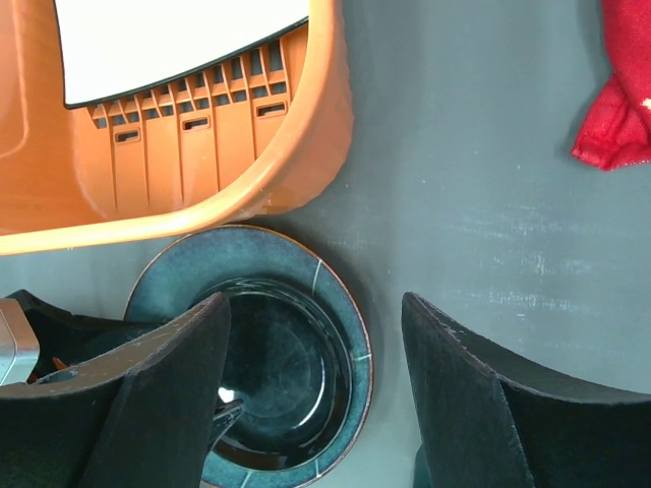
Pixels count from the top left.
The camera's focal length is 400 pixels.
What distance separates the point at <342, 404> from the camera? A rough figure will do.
0.29 m
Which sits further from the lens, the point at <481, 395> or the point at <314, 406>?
the point at <314, 406>
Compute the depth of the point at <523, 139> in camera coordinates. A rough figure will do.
0.28 m
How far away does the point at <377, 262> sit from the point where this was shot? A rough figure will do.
0.30 m
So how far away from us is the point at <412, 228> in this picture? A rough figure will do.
0.30 m
